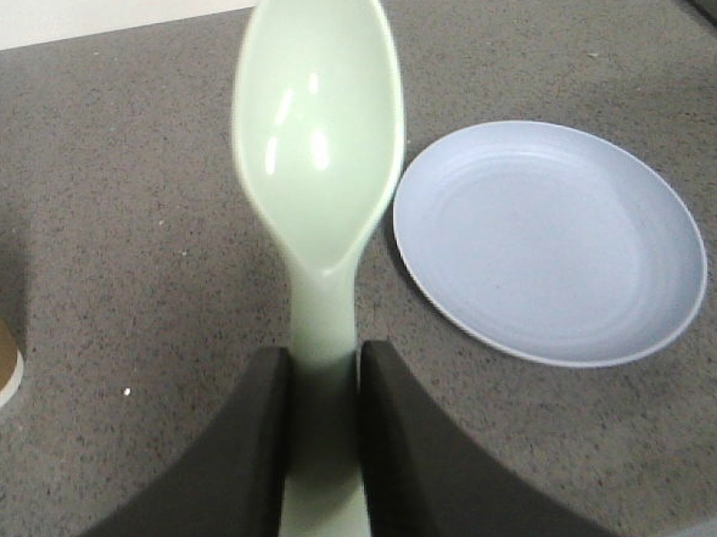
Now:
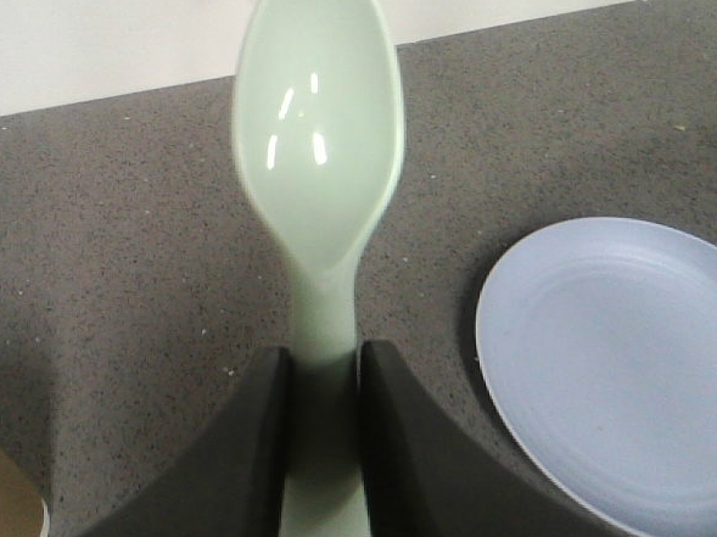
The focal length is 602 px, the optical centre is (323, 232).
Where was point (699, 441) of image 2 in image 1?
[582, 295]
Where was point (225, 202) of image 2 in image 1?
[183, 121]
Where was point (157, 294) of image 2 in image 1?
[120, 194]
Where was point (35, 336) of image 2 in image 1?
[12, 228]
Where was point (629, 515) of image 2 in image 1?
[514, 347]
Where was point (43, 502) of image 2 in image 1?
[17, 349]
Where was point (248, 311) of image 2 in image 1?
[201, 206]
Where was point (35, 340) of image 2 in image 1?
[12, 230]
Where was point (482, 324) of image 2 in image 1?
[400, 205]
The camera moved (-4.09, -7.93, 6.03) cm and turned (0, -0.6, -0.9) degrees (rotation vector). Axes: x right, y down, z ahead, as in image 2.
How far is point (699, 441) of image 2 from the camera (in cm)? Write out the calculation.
In image 1: (582, 295)
Lens distortion: small
With the camera's turn undone = (582, 295) rotated by (0, 0.6, 0.9) degrees = (588, 299)
Parallax in y = 299 - 441 = -142 px
Pixels from centre = 299 - 232 = 67 px
Depth = (focal length * move down - pixels from centre * move ahead) / parallax = (602 * (-7.93) - 67 * 6.03) / (-142) = (-4773.86 - 404.01) / (-142) = -5177.87 / (-142) = 36.5 cm
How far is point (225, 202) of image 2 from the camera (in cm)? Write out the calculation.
In image 1: (183, 121)
Lens distortion: small
With the camera's turn undone = (183, 121) rotated by (0, 0.6, 0.9) degrees = (191, 119)
Parallax in y = 119 - 202 = -83 px
Pixels from centre = 119 - 232 = -113 px
Depth = (focal length * move down - pixels from centre * move ahead) / parallax = (602 * (-7.93) - (-113) * 6.03) / (-83) = (-4773.86 - (-681.39)) / (-83) = -4092.47 / (-83) = 49.3 cm
